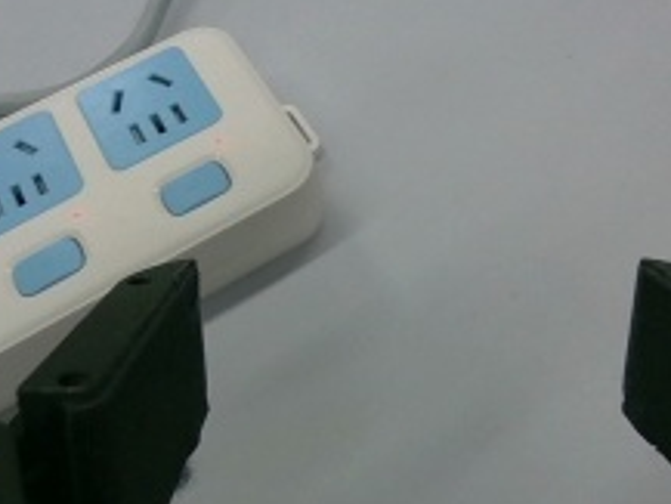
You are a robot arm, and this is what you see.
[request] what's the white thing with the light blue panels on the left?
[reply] It's a power strip with outlets and switches.
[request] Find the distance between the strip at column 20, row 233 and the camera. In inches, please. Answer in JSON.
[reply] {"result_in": 7.0}
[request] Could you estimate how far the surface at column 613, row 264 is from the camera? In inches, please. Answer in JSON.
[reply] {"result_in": 7.4}
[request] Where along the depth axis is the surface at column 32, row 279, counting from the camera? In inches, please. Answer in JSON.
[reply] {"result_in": 6.8}
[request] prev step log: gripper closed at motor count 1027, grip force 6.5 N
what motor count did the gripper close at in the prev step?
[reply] 1027 counts
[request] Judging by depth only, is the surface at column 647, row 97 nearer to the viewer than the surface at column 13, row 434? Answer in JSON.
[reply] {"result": false}
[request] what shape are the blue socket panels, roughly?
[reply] Square with rounded corners
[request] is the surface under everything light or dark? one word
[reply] Light
